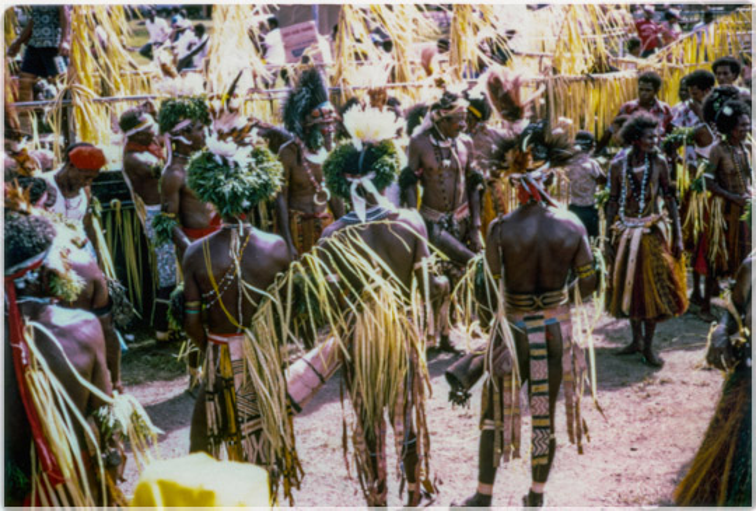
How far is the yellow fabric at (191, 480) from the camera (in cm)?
164.1
